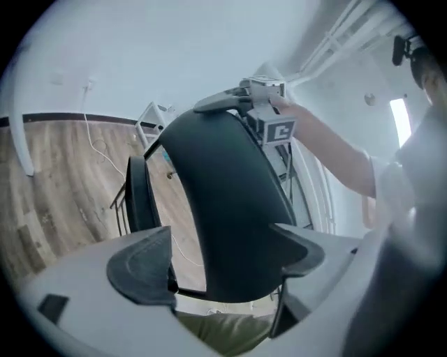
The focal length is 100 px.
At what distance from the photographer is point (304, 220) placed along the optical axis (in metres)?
2.479

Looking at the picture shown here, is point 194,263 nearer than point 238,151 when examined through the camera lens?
No

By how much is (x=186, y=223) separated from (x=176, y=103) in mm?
1616

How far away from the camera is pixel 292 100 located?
121.2 cm

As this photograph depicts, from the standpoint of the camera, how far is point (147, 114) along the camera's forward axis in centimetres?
104.8

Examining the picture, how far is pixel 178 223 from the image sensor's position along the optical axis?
3.553ft

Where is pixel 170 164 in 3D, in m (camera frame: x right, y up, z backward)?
(-0.763, 0.168, -1.432)

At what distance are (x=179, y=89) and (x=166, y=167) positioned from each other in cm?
102.5

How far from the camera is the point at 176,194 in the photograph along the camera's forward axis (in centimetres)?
129.2

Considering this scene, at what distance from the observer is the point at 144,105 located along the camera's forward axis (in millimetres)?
900

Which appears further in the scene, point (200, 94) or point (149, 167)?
point (200, 94)

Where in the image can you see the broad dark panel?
(224, 255)

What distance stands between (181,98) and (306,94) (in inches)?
86.44

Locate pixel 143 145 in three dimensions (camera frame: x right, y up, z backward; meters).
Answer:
(-0.992, 0.387, -1.099)

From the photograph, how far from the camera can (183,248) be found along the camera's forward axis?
96.0 cm

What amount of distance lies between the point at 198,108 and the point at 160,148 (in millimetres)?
1509

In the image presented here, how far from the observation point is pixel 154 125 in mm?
1339

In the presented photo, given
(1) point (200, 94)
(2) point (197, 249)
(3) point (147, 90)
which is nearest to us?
(3) point (147, 90)
